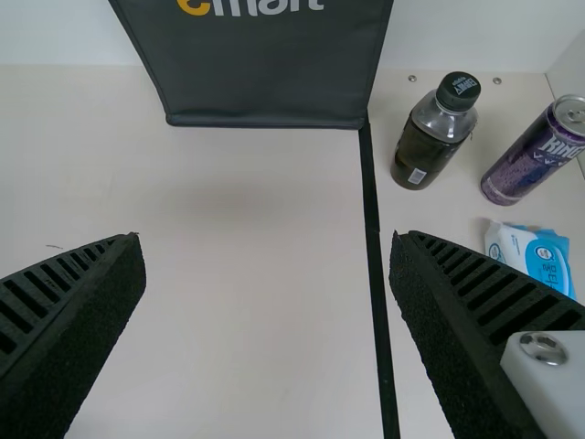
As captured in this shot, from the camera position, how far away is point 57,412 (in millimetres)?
69

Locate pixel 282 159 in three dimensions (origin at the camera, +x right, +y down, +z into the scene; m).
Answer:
(-0.015, -0.087, 0.525)

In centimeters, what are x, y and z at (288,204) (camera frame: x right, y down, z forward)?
(-0.7, -2.0, 49.4)

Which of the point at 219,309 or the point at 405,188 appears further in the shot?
the point at 405,188

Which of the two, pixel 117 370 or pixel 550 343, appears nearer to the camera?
pixel 550 343

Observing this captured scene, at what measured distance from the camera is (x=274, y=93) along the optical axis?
49.5cm

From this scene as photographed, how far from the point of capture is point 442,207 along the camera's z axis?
1.636ft

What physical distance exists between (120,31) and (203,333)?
1.536ft

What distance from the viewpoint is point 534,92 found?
0.60 meters

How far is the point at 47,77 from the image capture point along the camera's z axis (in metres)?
0.58

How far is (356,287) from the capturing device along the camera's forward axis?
0.45 m

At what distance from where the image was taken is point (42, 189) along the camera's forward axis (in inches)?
19.43

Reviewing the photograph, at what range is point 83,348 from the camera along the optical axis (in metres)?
0.08

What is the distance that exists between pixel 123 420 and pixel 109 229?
0.23 metres

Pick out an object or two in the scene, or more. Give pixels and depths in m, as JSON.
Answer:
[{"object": "dark bottle", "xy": [434, 133], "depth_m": 0.402}, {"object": "purple can", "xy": [539, 151], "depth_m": 0.397}, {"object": "white-and-blue packet", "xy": [532, 258], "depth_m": 0.421}]

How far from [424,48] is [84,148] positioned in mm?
549

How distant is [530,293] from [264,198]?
431 mm

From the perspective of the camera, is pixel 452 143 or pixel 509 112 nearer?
pixel 452 143
